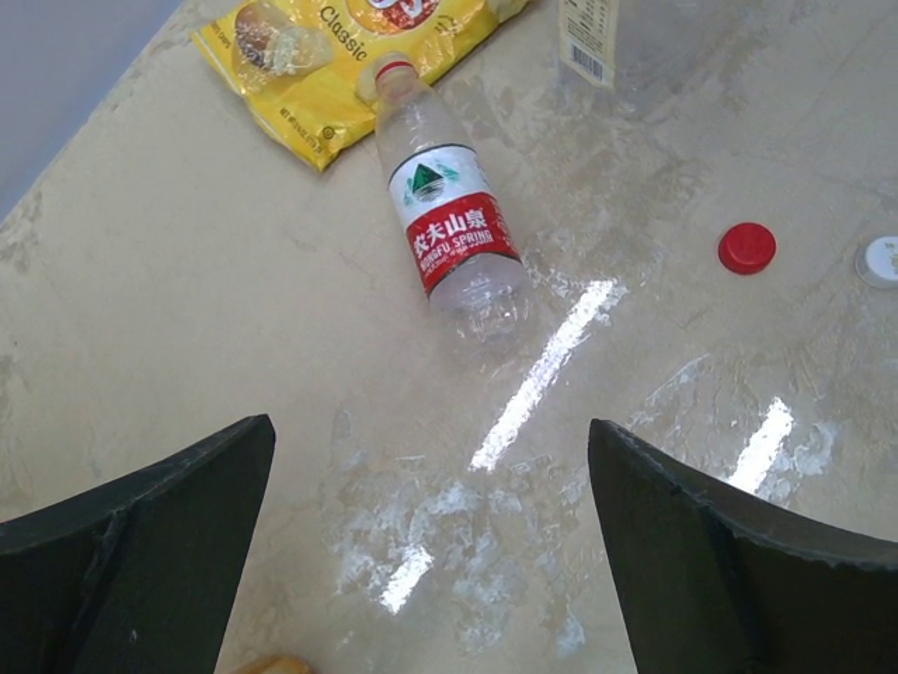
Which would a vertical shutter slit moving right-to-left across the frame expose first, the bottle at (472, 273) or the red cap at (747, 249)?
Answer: the red cap
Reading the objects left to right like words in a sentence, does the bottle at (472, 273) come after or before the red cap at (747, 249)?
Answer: before
